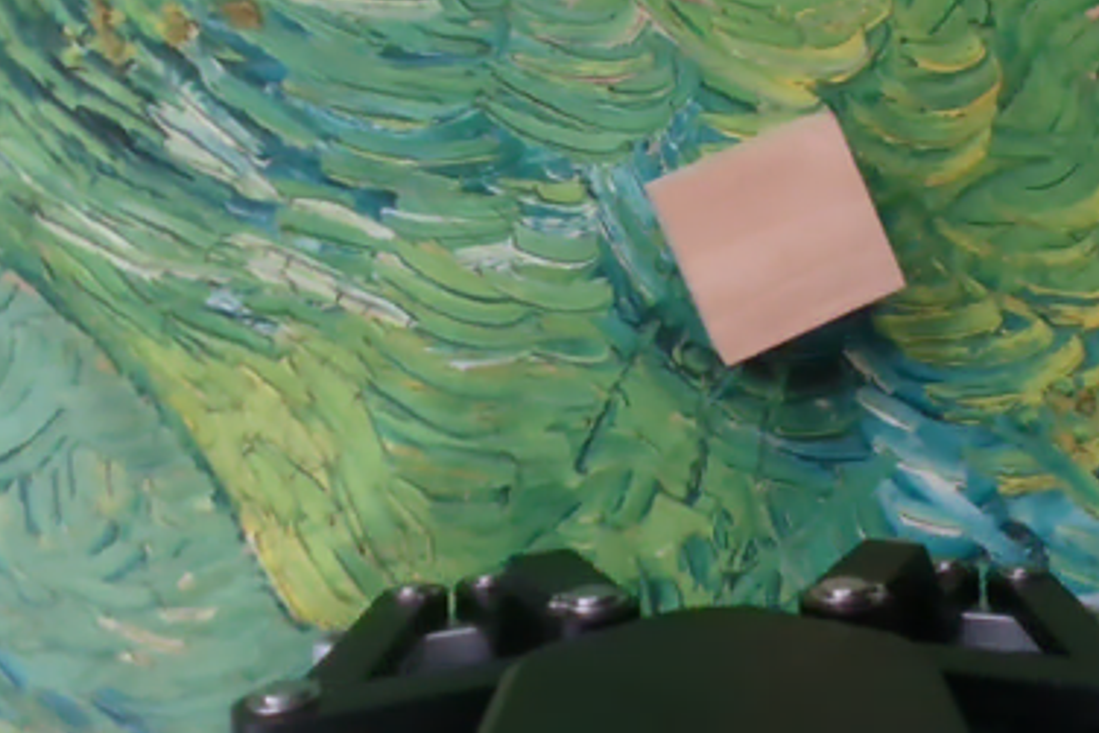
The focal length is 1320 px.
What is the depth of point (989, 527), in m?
0.459
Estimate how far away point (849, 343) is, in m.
0.455
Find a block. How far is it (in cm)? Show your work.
Pixel: (764, 211)
Edge pixels: (685, 276), (867, 195)
Size in the image = sqrt((867 - 685)^2 + (276 - 195)^2) = 199 px
Actual size ≈ 6.0 cm
Distance from the camera = focal length * actual size / size in the image = 1320 * 6.0 / 199 = 39.8 cm
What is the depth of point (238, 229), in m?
0.433
